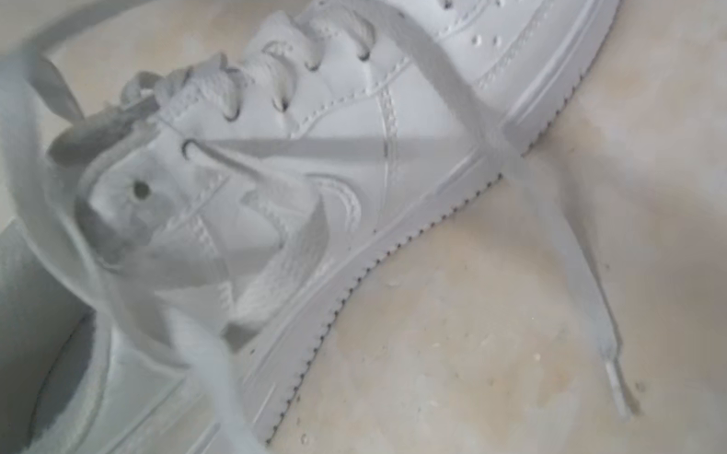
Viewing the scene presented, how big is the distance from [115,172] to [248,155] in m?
0.03

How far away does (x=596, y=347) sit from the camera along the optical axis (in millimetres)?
187

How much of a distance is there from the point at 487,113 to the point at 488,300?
60mm

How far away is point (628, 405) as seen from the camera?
0.589ft

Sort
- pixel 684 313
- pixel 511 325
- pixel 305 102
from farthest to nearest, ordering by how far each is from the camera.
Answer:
1. pixel 511 325
2. pixel 684 313
3. pixel 305 102

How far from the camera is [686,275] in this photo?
0.18m

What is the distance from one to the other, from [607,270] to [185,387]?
12.8 cm

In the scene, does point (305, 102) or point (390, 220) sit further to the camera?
point (390, 220)

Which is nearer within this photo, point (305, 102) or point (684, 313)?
point (305, 102)

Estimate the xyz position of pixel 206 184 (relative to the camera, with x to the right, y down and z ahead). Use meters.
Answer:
(-0.036, -0.010, 0.149)

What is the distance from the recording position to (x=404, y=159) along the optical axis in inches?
6.69

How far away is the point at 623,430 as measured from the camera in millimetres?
178

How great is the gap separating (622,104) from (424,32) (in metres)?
0.08

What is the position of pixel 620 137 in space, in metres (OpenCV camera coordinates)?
(0.087, -0.028, 0.200)

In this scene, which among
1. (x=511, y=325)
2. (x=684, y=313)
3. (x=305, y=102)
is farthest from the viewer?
(x=511, y=325)

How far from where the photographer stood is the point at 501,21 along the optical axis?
169 mm

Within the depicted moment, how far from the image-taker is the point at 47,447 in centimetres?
16.0

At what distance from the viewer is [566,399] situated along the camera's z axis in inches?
7.38

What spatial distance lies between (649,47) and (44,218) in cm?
18.7

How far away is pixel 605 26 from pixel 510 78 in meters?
0.05

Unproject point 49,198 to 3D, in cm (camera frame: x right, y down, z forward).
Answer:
(-6.7, -0.6, 13.9)

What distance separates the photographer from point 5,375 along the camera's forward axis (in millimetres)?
202
